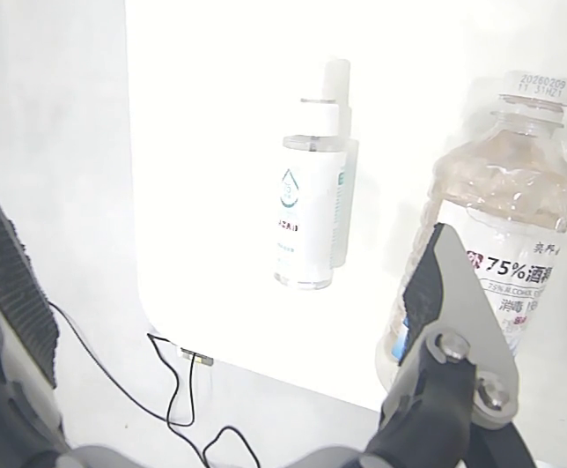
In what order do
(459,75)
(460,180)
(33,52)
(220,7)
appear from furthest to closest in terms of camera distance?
(33,52) > (220,7) > (459,75) > (460,180)

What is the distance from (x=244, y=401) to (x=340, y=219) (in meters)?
1.019

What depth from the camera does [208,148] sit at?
1.010 feet

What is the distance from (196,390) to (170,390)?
96mm

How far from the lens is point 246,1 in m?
0.267

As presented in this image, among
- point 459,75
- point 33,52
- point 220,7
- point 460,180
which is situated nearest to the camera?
point 460,180

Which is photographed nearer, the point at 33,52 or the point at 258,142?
the point at 258,142

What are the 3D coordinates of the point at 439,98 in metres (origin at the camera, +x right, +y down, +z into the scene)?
(0.089, -0.078, 0.250)

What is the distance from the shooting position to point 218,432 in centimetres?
122.8

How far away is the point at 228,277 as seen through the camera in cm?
33.5

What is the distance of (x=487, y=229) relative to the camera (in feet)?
0.671

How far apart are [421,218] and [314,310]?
100 millimetres

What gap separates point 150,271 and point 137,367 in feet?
3.406

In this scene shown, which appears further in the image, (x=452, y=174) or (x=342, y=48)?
(x=342, y=48)

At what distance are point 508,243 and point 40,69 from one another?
1296 millimetres

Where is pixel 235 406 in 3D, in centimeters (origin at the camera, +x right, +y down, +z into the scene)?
(-13.3, 47.7, 118.5)

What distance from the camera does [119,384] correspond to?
51.86 inches

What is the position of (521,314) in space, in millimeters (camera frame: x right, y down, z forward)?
(112, 38, 216)

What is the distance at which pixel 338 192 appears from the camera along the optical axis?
26.1 centimetres

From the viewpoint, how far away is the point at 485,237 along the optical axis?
20.5 centimetres

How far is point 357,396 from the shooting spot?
0.325 meters

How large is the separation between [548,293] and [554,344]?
3.2 cm

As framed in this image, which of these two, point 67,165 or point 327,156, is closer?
point 327,156
